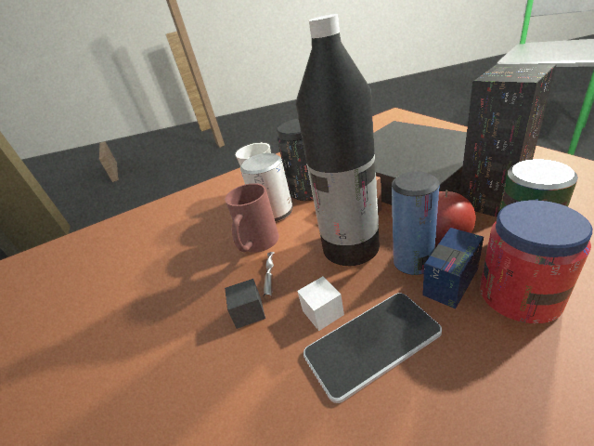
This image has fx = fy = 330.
The distance from the camera to the box at x=502, y=129 is 0.435 m.
In the depth comparison of the spot at pixel x=304, y=415 and the block at x=321, y=303, the closer one is the spot at pixel x=304, y=415.
The distance of the block at x=321, y=303 from the bottle at x=339, y=147 is about 0.182 m.
